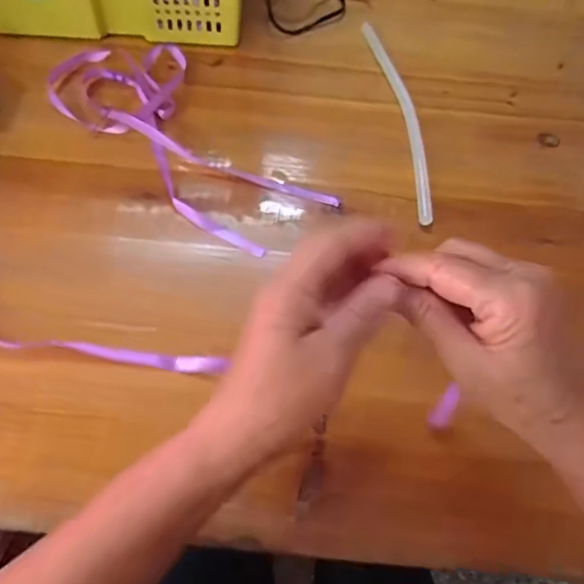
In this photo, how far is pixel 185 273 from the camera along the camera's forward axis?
1.424 ft

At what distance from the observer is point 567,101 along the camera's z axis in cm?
58.1

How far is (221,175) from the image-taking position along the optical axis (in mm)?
492

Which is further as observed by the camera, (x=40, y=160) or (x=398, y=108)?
(x=398, y=108)

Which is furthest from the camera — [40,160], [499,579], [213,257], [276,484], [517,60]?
[499,579]

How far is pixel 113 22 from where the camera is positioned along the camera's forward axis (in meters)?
0.59

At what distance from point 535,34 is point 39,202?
1.968 ft

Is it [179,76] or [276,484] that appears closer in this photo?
[276,484]

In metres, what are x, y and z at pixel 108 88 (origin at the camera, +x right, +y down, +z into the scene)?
(-0.186, -0.207, 0.538)

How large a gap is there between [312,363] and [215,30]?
1.568 ft

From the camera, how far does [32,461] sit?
34.1cm

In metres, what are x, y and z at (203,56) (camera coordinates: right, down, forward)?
(-0.098, -0.261, 0.588)

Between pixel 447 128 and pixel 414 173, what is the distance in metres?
0.08

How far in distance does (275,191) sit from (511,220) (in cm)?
21.8

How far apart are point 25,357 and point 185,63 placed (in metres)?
0.36

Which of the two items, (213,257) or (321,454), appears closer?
(321,454)

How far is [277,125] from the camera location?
0.54 m

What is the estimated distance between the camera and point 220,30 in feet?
1.91

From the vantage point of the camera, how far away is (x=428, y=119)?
0.55 metres

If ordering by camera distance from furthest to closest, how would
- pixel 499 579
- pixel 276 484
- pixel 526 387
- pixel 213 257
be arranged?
pixel 499 579 > pixel 213 257 > pixel 276 484 > pixel 526 387

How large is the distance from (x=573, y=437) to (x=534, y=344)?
0.178 feet

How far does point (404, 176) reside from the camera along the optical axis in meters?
0.50

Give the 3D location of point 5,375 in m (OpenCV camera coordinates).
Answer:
(-0.202, 0.059, 0.374)
